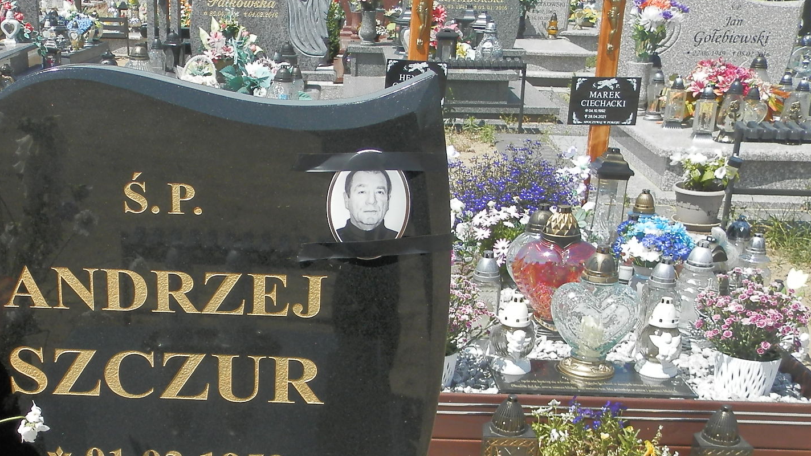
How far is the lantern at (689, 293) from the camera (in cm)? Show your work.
Edges: (696, 245), (696, 338)
Actual size ≈ 27.5 cm
Apparent size = 338 - 245 = 93 px
Focal length ≈ 1050 px
Depth = focal length × actual size / apparent size = 1050 × 27.5 / 93 = 310.5 cm
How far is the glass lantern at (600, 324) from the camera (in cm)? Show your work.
Edges: (596, 251), (596, 381)
Actual size ≈ 34.3 cm
Apparent size = 381 - 251 = 130 px
Depth = focal length × actual size / apparent size = 1050 × 34.3 / 130 = 277.0 cm
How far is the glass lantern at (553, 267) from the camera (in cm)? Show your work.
Edges: (563, 206), (550, 329)
Actual size ≈ 34.3 cm
Apparent size = √((563 - 550)² + (329 - 206)²) = 124 px
Depth = focal length × actual size / apparent size = 1050 × 34.3 / 124 = 290.4 cm
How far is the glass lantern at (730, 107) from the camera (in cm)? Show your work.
Edges: (738, 80), (721, 141)
Actual size ≈ 32.1 cm
Apparent size = √((738 - 721)² + (141 - 80)²) = 63 px
Depth = focal length × actual size / apparent size = 1050 × 32.1 / 63 = 535.0 cm
